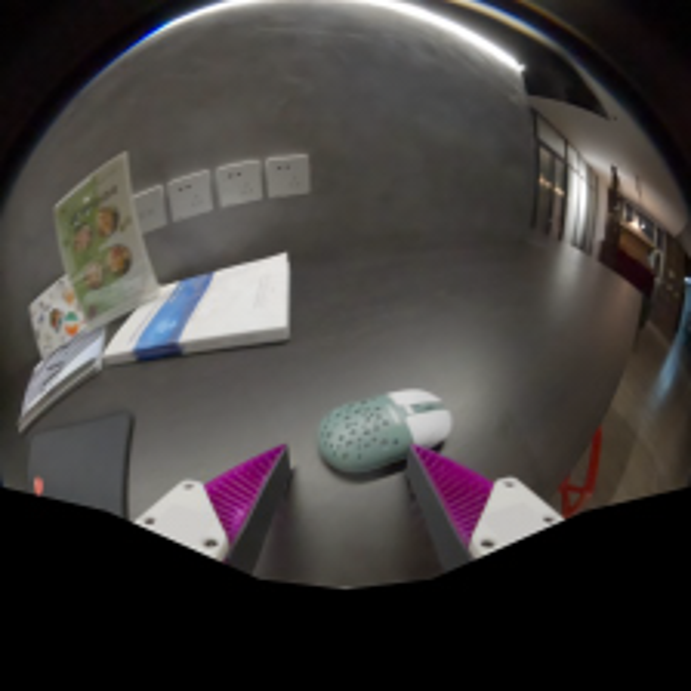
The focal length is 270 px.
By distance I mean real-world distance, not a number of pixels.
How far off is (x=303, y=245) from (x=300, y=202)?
3.88 inches

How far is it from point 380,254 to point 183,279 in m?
0.44

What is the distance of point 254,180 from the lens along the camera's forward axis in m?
0.44

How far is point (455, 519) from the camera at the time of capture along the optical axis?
7.6 cm

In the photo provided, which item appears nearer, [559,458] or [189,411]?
[559,458]

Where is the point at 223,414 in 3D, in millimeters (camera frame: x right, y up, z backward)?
(-116, -67, -232)

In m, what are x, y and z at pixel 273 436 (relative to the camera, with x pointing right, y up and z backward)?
(-0.062, -0.078, -0.215)

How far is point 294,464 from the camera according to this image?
0.633 ft

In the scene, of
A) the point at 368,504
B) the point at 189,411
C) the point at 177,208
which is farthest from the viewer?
the point at 177,208

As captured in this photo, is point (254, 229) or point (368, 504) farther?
point (254, 229)

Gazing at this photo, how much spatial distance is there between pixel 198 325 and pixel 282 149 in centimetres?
38.7

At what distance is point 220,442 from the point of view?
206mm

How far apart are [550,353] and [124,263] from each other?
70.5cm

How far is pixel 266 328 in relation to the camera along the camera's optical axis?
311mm

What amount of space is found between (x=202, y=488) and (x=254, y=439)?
4.92 inches

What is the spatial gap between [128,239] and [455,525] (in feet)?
1.82

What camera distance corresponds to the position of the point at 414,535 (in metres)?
0.14

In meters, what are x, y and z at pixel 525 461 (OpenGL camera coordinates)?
(0.154, -0.100, -0.175)

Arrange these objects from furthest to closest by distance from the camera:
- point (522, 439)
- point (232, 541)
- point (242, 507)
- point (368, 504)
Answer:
point (522, 439), point (368, 504), point (242, 507), point (232, 541)

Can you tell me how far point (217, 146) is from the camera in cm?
36.6

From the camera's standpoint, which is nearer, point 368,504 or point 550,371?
point 368,504

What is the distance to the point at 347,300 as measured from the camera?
41.1 cm

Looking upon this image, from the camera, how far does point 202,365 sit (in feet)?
0.95
